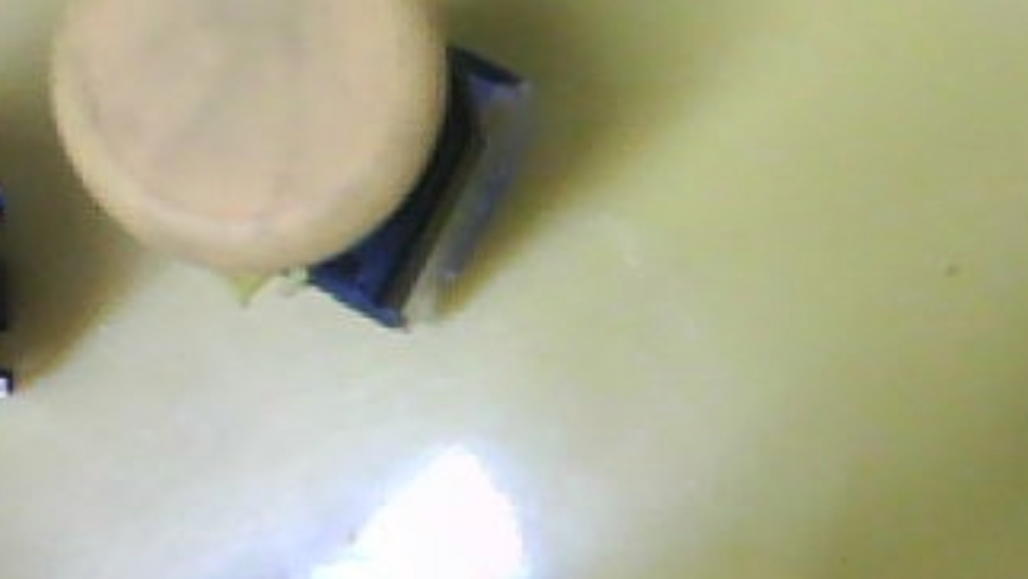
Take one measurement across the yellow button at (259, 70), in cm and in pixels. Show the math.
Real size ≈ 3.8 cm
Endpoints: (68, 7), (437, 130)
Apparent size = √((437 - 68)² + (130 - 7)²) = 389 px
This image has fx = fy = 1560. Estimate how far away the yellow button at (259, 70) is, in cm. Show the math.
Distance = focal length · real size / apparent size = 1560 · 3.8 / 389 = 15.2 cm
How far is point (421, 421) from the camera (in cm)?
22.9
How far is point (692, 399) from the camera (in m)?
0.225
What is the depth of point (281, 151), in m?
0.153
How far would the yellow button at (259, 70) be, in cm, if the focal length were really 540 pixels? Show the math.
Distance = focal length · real size / apparent size = 540 · 3.8 / 389 = 5.3 cm
